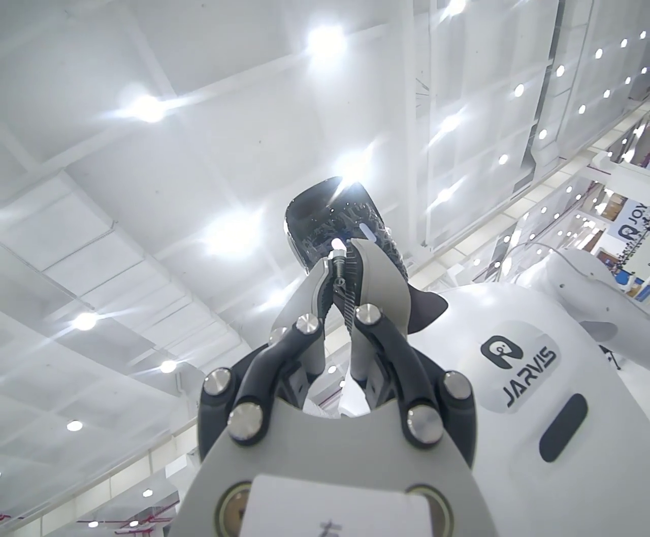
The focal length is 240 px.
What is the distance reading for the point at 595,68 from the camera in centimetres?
379.1

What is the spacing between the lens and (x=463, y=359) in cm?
24.1

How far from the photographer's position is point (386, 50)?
112.73 inches

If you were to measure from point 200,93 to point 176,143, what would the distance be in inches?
23.43

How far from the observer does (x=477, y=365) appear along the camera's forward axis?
23.0 centimetres

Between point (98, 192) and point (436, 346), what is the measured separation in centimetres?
376.4

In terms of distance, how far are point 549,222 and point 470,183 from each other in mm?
2146

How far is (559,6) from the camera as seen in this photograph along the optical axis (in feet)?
10.28

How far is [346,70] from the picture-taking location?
2.86 metres

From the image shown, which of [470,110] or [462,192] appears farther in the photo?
[462,192]

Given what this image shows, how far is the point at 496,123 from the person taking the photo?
12.670ft

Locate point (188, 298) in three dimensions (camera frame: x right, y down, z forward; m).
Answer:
(-2.181, 0.606, 3.481)

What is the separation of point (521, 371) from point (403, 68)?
3712mm

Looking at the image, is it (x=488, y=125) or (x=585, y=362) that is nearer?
(x=585, y=362)

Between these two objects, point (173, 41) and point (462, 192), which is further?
point (462, 192)

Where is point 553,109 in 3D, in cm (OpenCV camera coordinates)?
(373.7, -256.9, 402.9)

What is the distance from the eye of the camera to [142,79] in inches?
85.78
